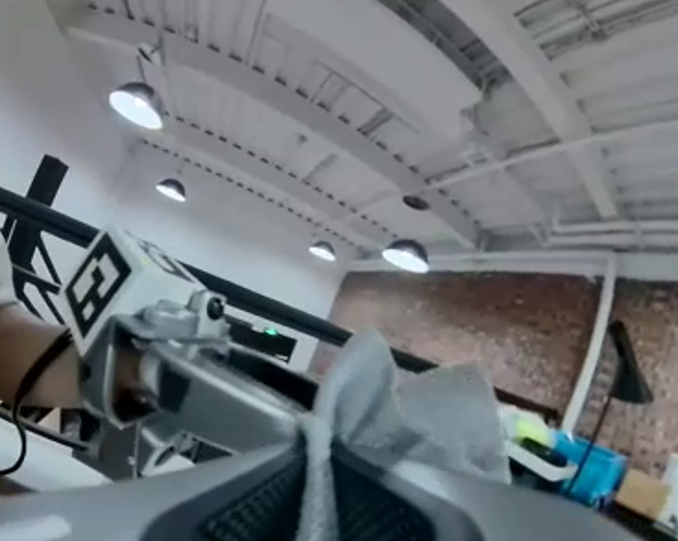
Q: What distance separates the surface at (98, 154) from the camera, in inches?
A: The camera is 147.2in from the surface at (98, 154).
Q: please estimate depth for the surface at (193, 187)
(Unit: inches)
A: Its depth is about 191.9in.
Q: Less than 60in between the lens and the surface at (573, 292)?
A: No.
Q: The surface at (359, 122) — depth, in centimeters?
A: Looks like 290.9cm.
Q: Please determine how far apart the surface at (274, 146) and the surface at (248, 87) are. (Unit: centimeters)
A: Approximately 136.0cm.
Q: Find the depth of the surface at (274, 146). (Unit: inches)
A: 154.7in from the camera.
